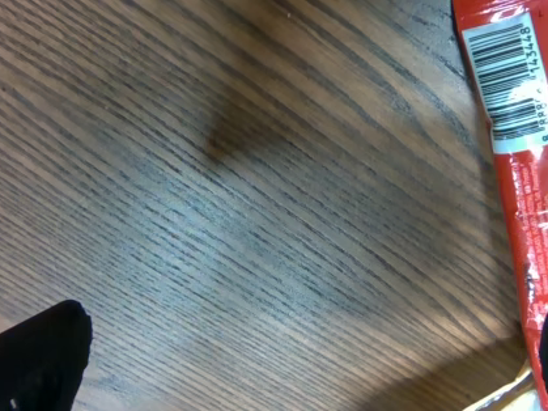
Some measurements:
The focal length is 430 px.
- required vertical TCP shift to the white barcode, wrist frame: up: 5.0 cm
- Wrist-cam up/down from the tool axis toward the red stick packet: up
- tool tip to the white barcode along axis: 3.5 cm
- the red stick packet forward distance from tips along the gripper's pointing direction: 3.7 cm
